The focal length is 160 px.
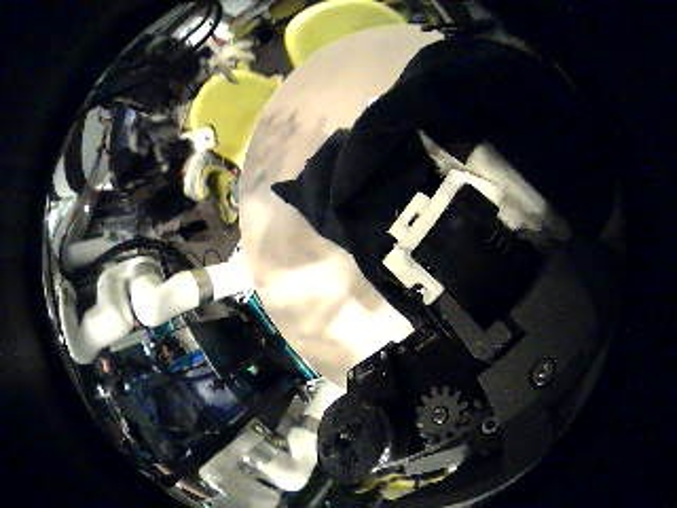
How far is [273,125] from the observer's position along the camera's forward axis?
0.914 ft

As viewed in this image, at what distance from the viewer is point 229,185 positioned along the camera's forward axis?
1.304 m

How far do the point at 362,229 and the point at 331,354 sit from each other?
0.254 metres

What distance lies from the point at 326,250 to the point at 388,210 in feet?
0.390

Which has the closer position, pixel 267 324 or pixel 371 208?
pixel 371 208

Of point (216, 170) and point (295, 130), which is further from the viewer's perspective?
point (216, 170)

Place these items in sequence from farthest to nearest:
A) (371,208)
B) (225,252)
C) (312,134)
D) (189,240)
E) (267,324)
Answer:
1. (225,252)
2. (189,240)
3. (267,324)
4. (312,134)
5. (371,208)

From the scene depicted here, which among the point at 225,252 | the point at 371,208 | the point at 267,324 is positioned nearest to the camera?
the point at 371,208

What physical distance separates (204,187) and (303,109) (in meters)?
1.366

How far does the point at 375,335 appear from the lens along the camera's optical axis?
0.244 m

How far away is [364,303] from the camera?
9.69 inches

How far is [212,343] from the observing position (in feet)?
1.103

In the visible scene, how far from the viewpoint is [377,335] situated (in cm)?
24.2

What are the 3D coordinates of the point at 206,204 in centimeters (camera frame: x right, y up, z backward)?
(-104.7, 37.7, -106.4)

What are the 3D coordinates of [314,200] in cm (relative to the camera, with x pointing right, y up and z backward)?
(-3.0, 7.8, -24.0)

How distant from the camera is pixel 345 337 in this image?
26.8 centimetres

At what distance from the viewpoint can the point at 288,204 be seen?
269 mm

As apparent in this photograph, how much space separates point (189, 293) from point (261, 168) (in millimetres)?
331

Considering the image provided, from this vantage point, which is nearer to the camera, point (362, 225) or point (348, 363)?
point (362, 225)

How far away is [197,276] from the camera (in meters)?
0.312

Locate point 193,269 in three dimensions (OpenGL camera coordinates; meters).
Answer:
(-0.355, -0.050, -0.320)

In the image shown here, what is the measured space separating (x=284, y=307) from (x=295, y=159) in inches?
11.74

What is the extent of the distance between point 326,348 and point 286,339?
10.5 centimetres
